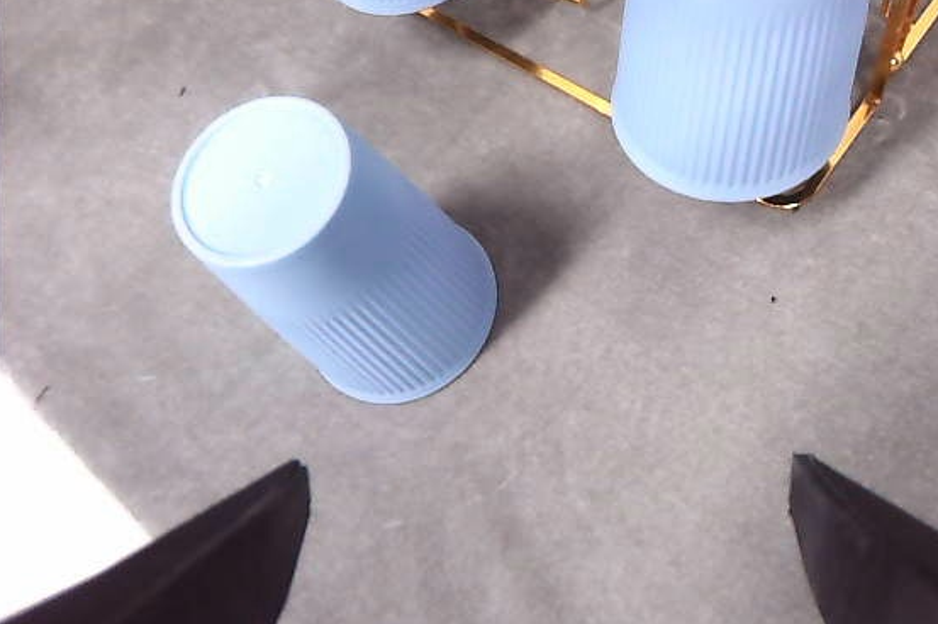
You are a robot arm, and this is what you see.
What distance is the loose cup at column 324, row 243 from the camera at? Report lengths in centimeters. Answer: 22cm.
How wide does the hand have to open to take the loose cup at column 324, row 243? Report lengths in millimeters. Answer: 66mm.
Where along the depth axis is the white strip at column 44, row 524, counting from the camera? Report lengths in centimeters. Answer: 31cm.
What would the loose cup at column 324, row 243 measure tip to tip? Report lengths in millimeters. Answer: 125mm.
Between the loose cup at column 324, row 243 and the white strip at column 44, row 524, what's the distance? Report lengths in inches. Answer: 8in.
